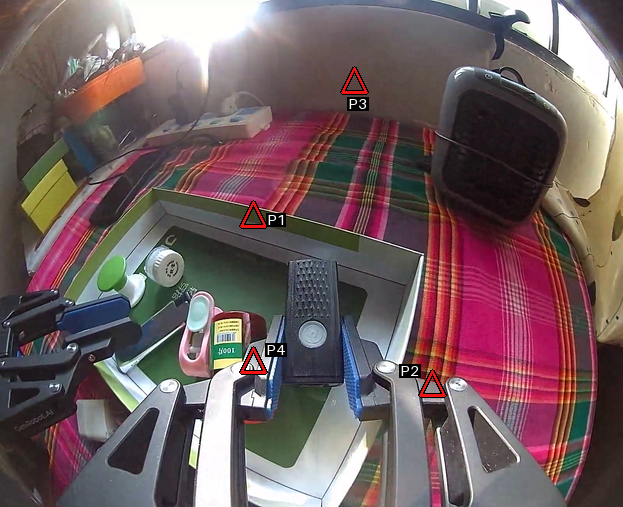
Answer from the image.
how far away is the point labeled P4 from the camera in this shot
8.6 cm
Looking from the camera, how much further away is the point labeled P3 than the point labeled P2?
21.5 cm
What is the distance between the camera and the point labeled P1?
15.7 cm
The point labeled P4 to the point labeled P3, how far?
38.3 cm
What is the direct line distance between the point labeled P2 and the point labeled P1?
14.1 cm
